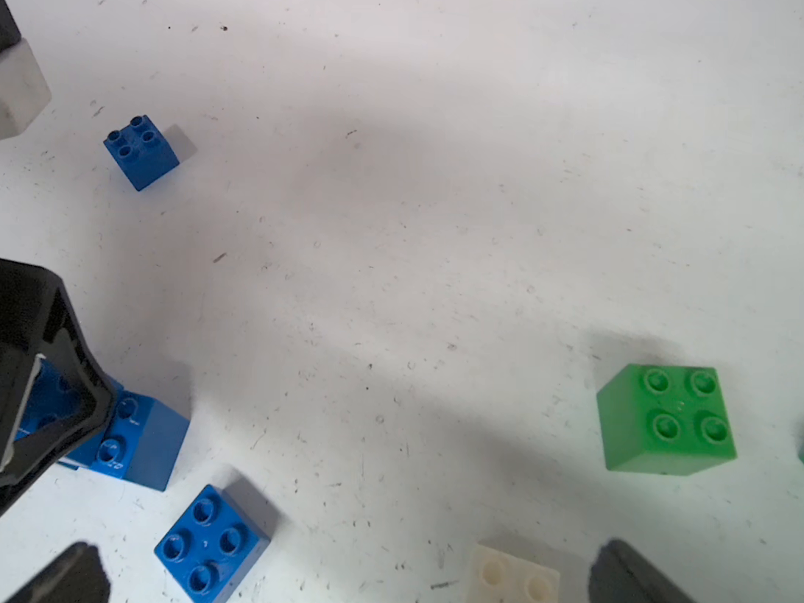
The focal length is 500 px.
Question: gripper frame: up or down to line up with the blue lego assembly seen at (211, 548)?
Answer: In the end effector's frame, the vertical direction toward the blue lego assembly seen at (211, 548) is down.

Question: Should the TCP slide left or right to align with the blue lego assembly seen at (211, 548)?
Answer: Compared with the jaws, the blue lego assembly seen at (211, 548) is off to the left.

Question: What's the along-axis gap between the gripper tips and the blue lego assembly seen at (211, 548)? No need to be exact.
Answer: Along the tool axis, the blue lego assembly seen at (211, 548) sits beyond the tool tip by 7 cm.

